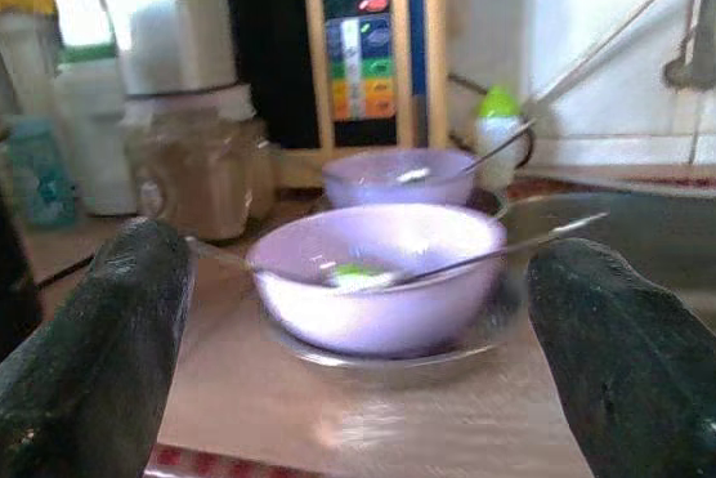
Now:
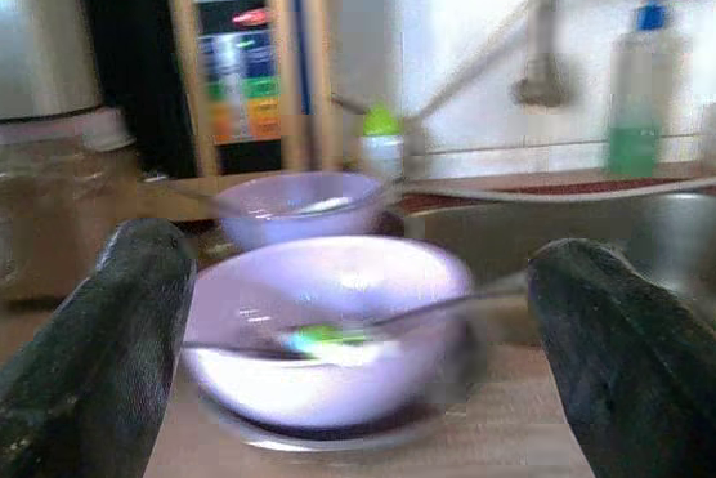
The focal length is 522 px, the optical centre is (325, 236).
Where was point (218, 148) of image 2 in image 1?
[334, 123]
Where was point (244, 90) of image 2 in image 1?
[361, 71]
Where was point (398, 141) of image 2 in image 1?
[513, 123]
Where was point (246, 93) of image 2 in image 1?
[363, 73]
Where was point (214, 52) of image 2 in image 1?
[337, 36]
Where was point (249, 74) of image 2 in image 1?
[367, 56]
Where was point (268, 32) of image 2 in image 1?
[388, 17]
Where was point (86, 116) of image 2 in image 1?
[224, 92]
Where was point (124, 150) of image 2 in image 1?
[251, 120]
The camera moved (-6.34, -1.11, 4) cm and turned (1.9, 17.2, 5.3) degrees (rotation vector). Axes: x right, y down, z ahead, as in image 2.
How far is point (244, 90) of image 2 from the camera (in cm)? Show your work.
Match in image 1: (361, 71)
Lens distortion: small
With the camera's turn undone = (361, 71) rotated by (-1.9, -17.2, -5.3) degrees = (188, 90)
Disparity in x = 188 − 244 = -56 px
Pixels from centre = 188 − 325 = -137 px
Depth = (focal length × move right − pixels from centre × move ahead) / disparity = (522 × (-6.34) − (-137) × 4) / (-56) = (-3309.48 − (-548)) / (-56) = -2761.48 / (-56) = 49.3 cm
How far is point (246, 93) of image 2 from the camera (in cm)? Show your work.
Match in image 1: (363, 73)
Lens distortion: small
With the camera's turn undone = (363, 73) rotated by (-1.9, -17.2, -5.3) degrees = (190, 92)
Disparity in x = 190 − 246 = -56 px
Pixels from centre = 190 − 325 = -135 px
Depth = (focal length × move right − pixels from centre × move ahead) / disparity = (522 × (-6.34) − (-135) × 4) / (-56) = (-3309.48 − (-540)) / (-56) = -2769.48 / (-56) = 49.5 cm
